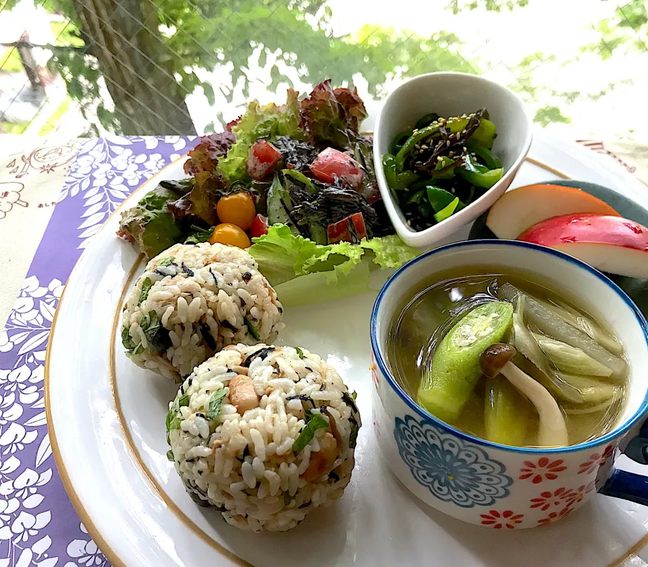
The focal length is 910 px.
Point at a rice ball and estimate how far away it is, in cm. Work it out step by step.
Location: (264, 435)
Endpoints: (167, 425), (354, 444)
Size in pixels = sqrt((354 - 167)^2 + (444 - 425)^2) = 188 px
True size ≈ 6.0 cm
Depth = focal length * true size / size in pixels = 910 * 6.0 / 188 = 29.0 cm
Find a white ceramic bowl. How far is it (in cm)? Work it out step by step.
Location: (446, 105)
Endpoints: (400, 236), (484, 78)
Size in pixels = sqrt((484 - 400)^2 + (236 - 78)^2) = 179 px
True size ≈ 8.1 cm
Depth = focal length * true size / size in pixels = 910 * 8.1 / 179 = 41.2 cm
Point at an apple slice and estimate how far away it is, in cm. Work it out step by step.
Location: (540, 208)
Endpoints: (486, 219), (603, 201)
Size in pixels = sqrt((603 - 486)^2 + (219 - 201)^2) = 118 px
True size ≈ 4.8 cm
Depth = focal length * true size / size in pixels = 910 * 4.8 / 118 = 37.0 cm
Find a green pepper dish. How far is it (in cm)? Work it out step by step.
Location: (442, 166)
Endpoints: (399, 204), (492, 123)
Size in pixels = sqrt((492 - 399)^2 + (204 - 123)^2) = 123 px
True size ≈ 5.4 cm
Depth = focal length * true size / size in pixels = 910 * 5.4 / 123 = 40.0 cm
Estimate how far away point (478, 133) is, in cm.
40.8
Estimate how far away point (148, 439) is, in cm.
32.1
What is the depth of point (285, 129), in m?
0.426
